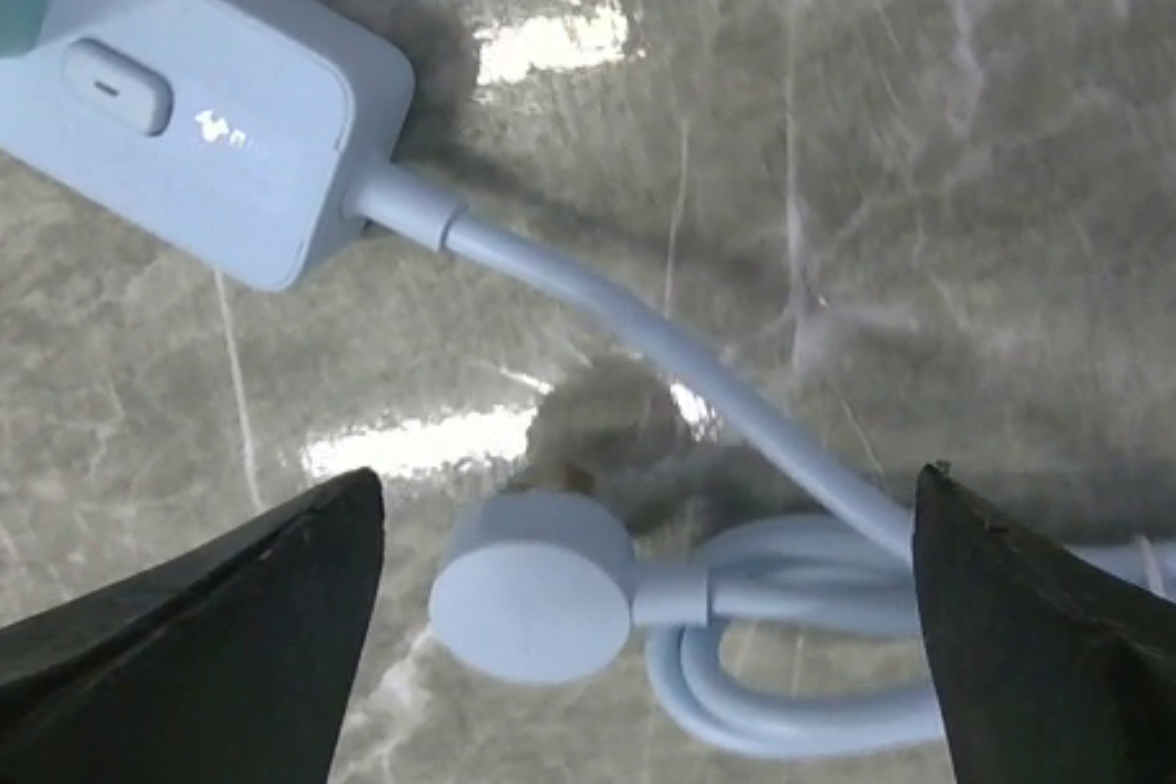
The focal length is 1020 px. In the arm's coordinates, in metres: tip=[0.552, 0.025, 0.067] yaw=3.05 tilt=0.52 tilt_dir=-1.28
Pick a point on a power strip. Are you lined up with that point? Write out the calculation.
Power strip: pixel (189, 91)
Spot straight below the gripper: (704, 370)
Offset right in the picture ~ -0.077 m
Offset up in the picture ~ 0.053 m
Picture right, in the arm's axes = (cos(yaw), sin(yaw)) = (cos(3.05), sin(3.05)) = (-0.996, 0.091)
Picture up, in the arm's axes = (-sin(yaw), cos(yaw)) = (-0.091, -0.996)
Move = offset right * picture right + offset up * picture up = -0.077 * (-0.996, 0.091) + 0.053 * (-0.091, -0.996) = (0.072, -0.060) m
Target = tip + move = (0.552, 0.025) + (0.072, -0.060) = (0.624, -0.035) m
Distance to move = sqrt(0.072**2 + (-0.060)**2) = 0.094 m
Lined up (within 0.02 m)? 0.094 >= 0.02, so no
